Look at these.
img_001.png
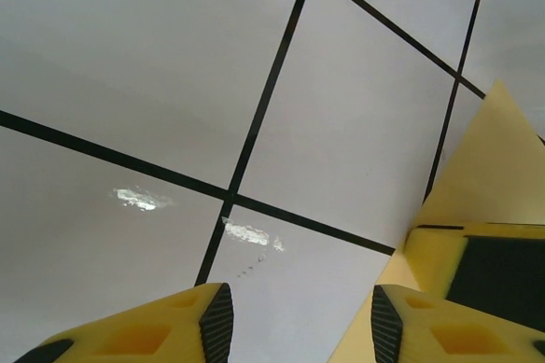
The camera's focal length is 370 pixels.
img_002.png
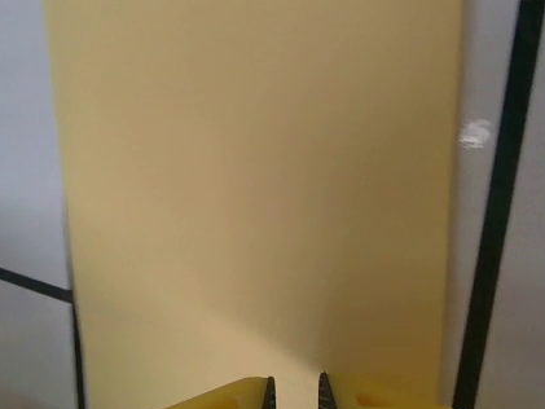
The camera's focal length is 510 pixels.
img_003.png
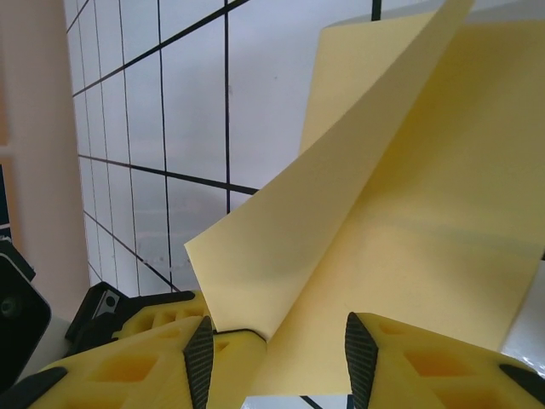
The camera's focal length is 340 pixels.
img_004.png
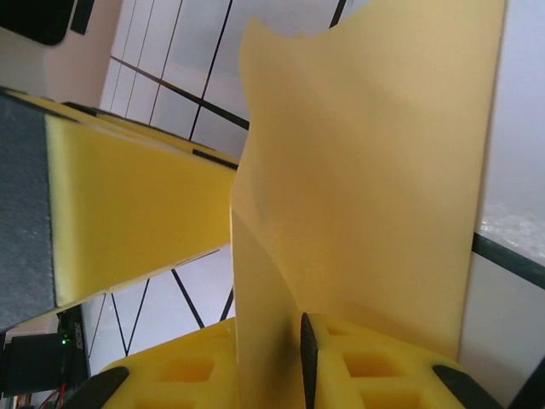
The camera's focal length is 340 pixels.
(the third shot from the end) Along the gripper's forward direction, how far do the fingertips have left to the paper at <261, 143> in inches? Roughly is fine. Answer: 1in
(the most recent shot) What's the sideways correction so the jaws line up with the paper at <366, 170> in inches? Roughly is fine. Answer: 1in right
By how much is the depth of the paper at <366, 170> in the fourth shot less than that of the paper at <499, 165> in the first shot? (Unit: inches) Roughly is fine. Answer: 5in
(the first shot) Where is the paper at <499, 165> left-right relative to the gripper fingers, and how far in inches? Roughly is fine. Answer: 5in right
